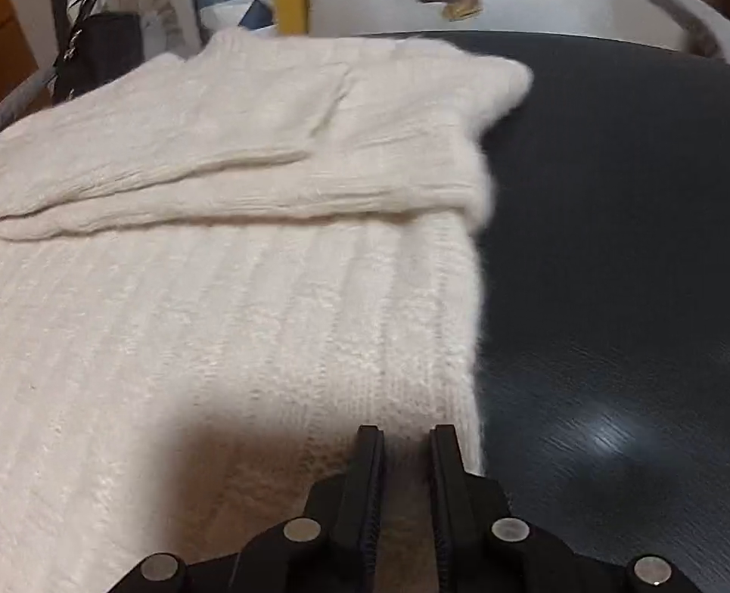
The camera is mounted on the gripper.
Question: What's the camera depth reading for the dark round table located at x=721, y=243? I need it in centimeters. Answer in JSON.
Answer: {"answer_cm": 17}

Question: I'd like to know the distance between the dark round table located at x=721, y=243 and the point at x=631, y=166. I need it in centimeters. Answer in JSON.
Answer: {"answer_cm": 6}

Question: Please report the distance between the lens and the point at x=392, y=176. I need it in centimeters. Answer in JSON.
Answer: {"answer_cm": 17}

